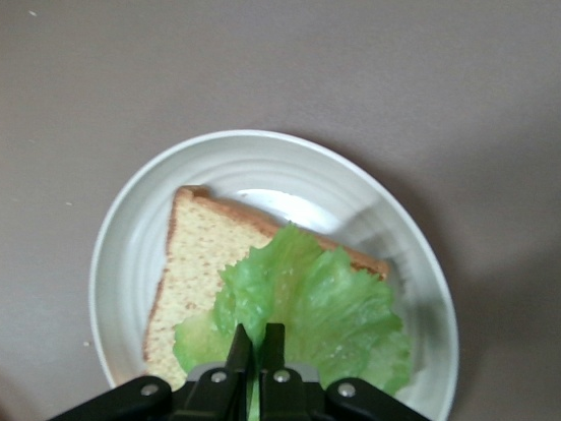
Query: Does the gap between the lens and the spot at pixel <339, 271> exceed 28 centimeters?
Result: No
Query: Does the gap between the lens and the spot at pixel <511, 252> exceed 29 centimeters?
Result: No
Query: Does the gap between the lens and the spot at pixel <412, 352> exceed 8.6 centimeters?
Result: Yes
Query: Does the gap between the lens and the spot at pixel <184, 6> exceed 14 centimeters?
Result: Yes
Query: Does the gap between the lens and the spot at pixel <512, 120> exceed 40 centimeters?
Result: No
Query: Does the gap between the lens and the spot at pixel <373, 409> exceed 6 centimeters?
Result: Yes
